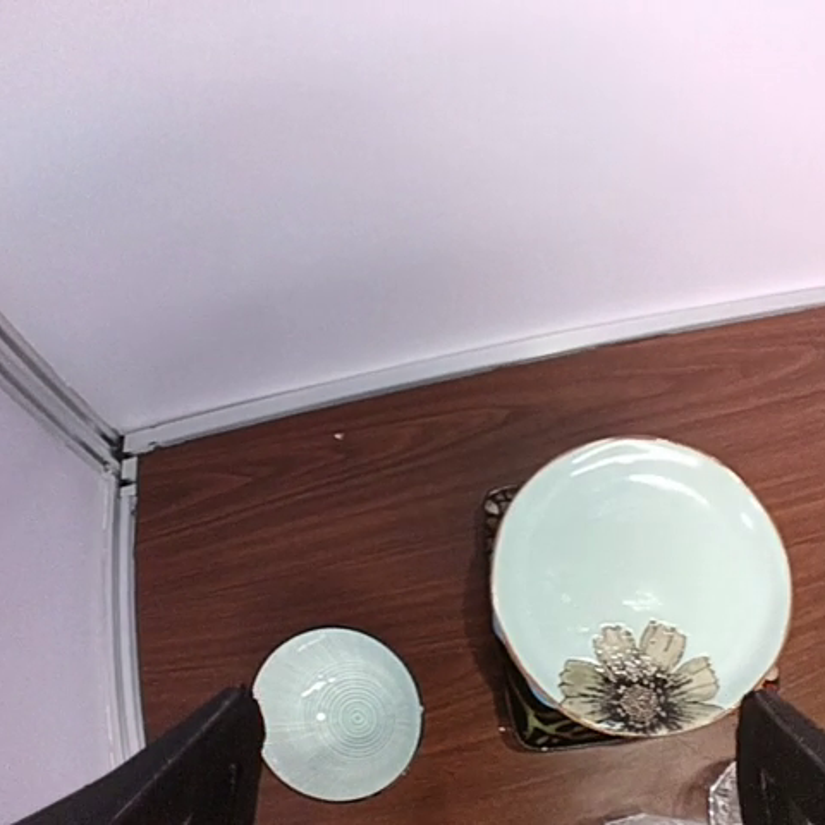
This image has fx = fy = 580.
distance left right from fingers to the white bowl at (643,576)? Tell me briefly. 3.7 in right, more or less.
how far in front of the tool tip is the white bowl at (643,576), along the approach
Tell me briefly. Around 8.8 in forward.
